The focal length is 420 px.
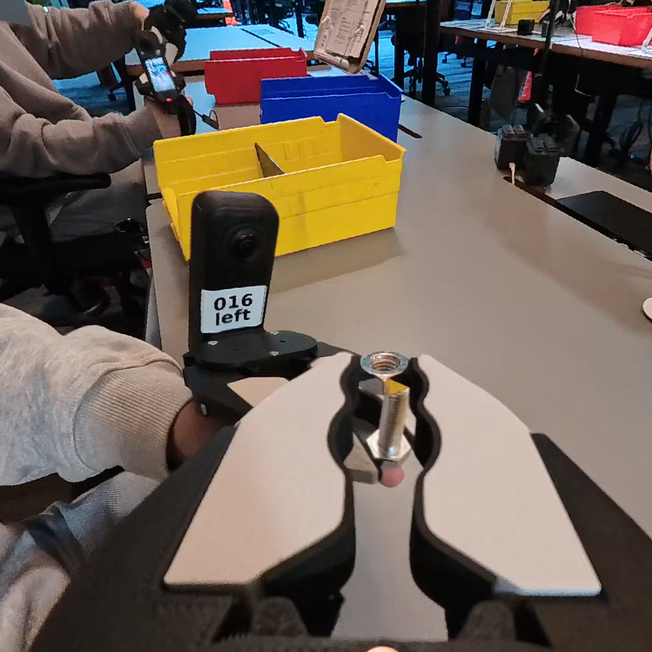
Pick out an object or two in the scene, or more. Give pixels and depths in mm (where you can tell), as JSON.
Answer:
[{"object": "blue bin", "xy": [329, 100], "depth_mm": 896}, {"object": "steel nut", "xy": [384, 363], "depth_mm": 145}, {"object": "phone", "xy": [157, 73], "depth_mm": 975}, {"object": "red bin", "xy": [253, 70]}]

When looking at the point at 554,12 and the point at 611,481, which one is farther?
the point at 554,12

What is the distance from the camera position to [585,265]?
0.505 meters

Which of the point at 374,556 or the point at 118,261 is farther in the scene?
the point at 118,261

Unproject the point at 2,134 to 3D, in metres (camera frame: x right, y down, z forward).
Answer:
(-0.564, -0.329, 0.914)

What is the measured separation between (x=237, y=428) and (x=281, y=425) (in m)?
0.010

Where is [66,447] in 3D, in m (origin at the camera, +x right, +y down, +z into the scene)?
(-0.174, 0.087, 0.311)

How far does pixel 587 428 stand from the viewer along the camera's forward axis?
0.310 meters

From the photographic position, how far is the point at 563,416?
323 millimetres

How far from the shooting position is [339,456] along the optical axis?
0.309ft

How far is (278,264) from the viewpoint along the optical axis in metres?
0.576

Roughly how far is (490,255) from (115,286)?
106.2cm

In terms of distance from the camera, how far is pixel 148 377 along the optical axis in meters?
0.311

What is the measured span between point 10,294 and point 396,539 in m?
1.239

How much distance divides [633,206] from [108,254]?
109.9cm

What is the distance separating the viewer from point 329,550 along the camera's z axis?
2.60 inches

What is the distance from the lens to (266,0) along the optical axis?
223.88 inches
